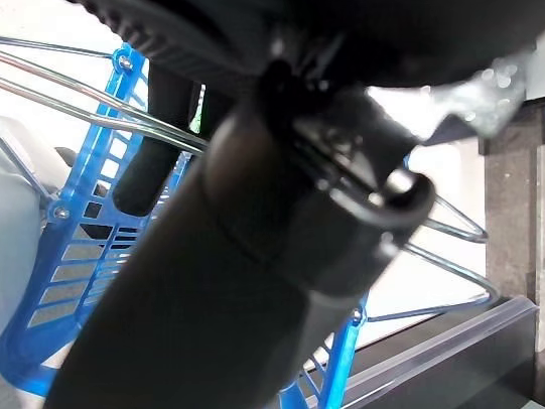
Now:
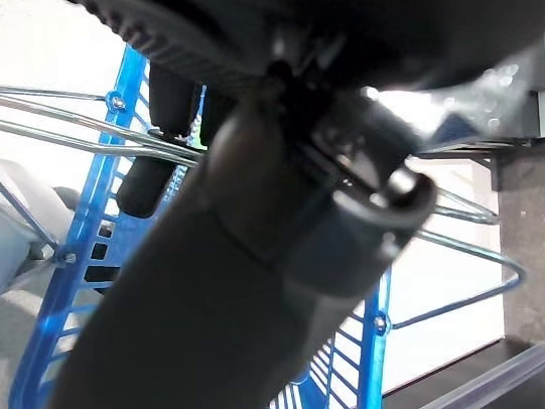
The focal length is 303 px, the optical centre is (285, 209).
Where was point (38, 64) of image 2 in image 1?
[28, 25]
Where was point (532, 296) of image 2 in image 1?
[512, 254]
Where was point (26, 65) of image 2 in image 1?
[17, 26]
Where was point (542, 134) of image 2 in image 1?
[528, 96]
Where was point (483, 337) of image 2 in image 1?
[465, 293]
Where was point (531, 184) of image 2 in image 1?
[516, 148]
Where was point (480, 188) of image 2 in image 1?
[466, 153]
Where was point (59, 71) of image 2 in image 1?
[49, 31]
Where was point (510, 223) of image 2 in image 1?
[494, 185]
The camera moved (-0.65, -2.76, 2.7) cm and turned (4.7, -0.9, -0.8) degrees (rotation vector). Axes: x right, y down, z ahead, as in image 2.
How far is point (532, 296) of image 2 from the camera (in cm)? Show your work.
In image 1: (512, 254)
Lens distortion: small
Corrected for the turn = (512, 254) rotated by (-4.7, 0.9, 0.8) degrees = (522, 284)
Shift in y = 284 - 296 = -12 px
Pixels from centre = 284 - 209 = 75 px
Depth = (focal length * move down - pixels from centre * move ahead) / shift = (303 * (-2.76) - 75 * 2.7) / (-12) = (-836.28 - 202.5) / (-12) = -1038.78 / (-12) = 86.6 cm
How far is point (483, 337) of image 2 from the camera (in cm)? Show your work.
In image 1: (465, 293)
Lens distortion: small
Corrected for the turn = (465, 293) rotated by (-4.7, 0.9, 0.8) degrees = (475, 324)
Shift in y = 324 - 337 = -13 px
Pixels from centre = 324 - 209 = 115 px
Depth = (focal length * move down - pixels from centre * move ahead) / shift = (303 * (-2.76) - 115 * 2.7) / (-13) = (-836.28 - 310.5) / (-13) = -1146.78 / (-13) = 88.2 cm
